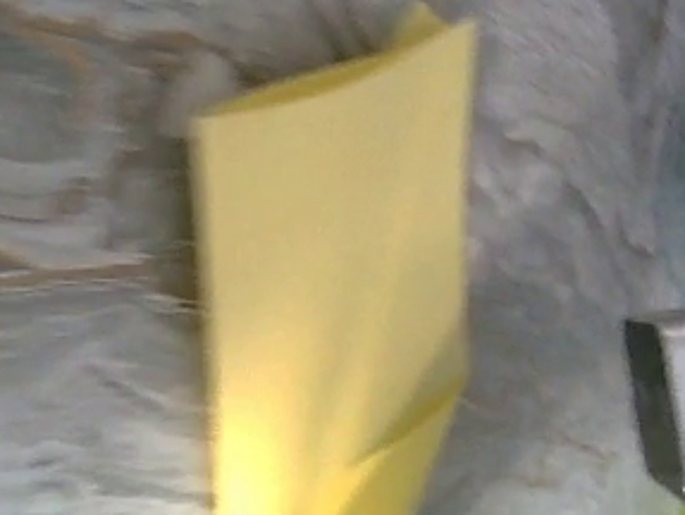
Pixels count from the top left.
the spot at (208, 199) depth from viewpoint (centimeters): 17.8
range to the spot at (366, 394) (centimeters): 23.0
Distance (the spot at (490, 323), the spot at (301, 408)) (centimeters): 8.2
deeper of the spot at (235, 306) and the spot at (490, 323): spot at (490, 323)
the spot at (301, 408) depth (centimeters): 21.2
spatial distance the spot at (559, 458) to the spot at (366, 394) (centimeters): 12.4
